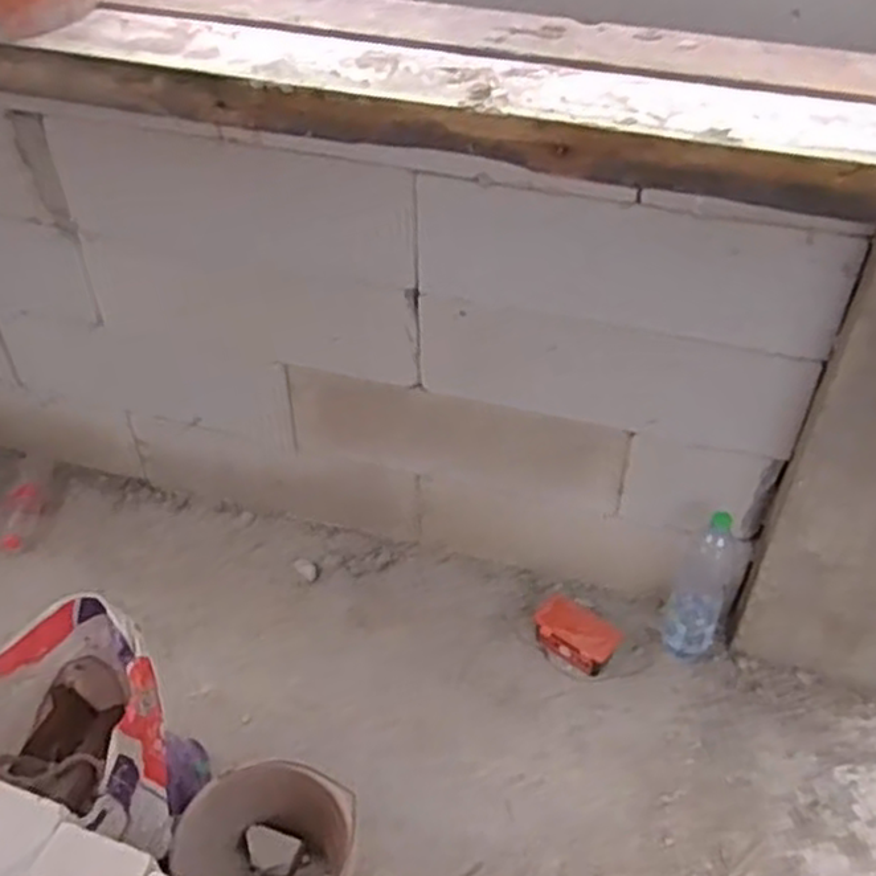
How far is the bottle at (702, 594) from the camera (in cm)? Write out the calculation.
Endpoints: (727, 511), (677, 657)
True size ≈ 26.9 cm
Size in the image = √((727 - 677)² + (657 - 511)²) = 154 px
Focal length ≈ 920 px
Distance from the camera = focal length · true size / size in the image = 920 · 26.9 / 154 = 160.7 cm
